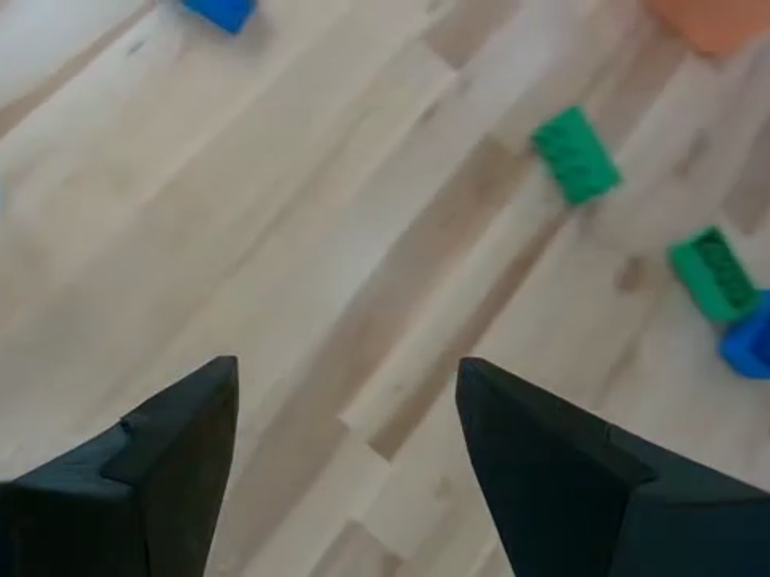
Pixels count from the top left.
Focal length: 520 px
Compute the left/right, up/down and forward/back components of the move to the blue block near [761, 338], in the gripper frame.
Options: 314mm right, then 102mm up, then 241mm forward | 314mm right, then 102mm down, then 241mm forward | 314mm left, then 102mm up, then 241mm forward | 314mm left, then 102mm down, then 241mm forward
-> 314mm right, then 102mm down, then 241mm forward
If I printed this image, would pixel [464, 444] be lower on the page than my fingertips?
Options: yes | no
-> yes
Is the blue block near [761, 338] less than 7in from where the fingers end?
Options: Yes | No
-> No
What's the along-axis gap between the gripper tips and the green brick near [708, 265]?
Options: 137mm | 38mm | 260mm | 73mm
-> 260mm
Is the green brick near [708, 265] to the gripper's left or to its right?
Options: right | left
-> right
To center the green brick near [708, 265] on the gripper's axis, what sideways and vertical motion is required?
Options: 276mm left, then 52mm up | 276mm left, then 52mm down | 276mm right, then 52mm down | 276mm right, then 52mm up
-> 276mm right, then 52mm down
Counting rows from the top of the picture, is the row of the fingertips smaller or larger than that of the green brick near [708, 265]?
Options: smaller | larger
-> larger
